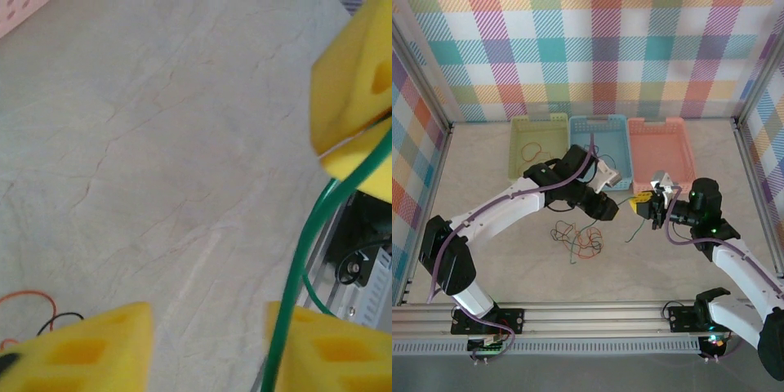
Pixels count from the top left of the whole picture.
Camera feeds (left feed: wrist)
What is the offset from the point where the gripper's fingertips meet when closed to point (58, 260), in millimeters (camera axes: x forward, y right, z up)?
(155, -109, -14)

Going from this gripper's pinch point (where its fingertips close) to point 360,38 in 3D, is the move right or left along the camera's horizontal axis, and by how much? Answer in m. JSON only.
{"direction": "right", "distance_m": 0.032}

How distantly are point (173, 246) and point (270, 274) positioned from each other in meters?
0.11

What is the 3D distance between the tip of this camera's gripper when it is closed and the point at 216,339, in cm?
22.7

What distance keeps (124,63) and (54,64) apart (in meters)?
0.06

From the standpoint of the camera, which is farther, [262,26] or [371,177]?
[262,26]

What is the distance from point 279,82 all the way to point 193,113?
0.13 metres

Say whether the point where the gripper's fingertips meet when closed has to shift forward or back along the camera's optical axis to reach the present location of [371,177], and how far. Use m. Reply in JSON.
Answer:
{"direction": "back", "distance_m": 0.020}

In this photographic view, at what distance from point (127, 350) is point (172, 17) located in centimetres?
33.6

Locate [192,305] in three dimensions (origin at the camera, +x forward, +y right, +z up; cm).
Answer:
(29.1, -0.3, -9.9)

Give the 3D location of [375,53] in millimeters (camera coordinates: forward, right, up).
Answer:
(64, 36, 29)

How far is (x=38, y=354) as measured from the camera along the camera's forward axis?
0.06 metres

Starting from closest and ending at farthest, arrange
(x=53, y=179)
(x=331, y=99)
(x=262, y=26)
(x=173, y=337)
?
1. (x=331, y=99)
2. (x=53, y=179)
3. (x=173, y=337)
4. (x=262, y=26)

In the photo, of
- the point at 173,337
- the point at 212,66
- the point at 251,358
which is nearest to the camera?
the point at 173,337

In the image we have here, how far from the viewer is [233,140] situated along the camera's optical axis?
0.34 m

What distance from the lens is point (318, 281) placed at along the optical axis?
364mm

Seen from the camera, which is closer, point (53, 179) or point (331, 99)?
point (331, 99)

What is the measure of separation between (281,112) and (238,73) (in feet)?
0.23

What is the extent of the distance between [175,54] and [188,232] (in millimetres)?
178

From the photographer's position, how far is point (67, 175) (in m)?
0.26

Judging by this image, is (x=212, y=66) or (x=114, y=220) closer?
(x=114, y=220)

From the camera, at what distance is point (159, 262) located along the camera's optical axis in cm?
28.3

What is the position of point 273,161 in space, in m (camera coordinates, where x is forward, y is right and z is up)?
(0.359, 0.088, 0.038)

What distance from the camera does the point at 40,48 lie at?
263 millimetres

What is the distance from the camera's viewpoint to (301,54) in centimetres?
40.7

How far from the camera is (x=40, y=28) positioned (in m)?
0.27

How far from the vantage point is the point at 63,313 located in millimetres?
244
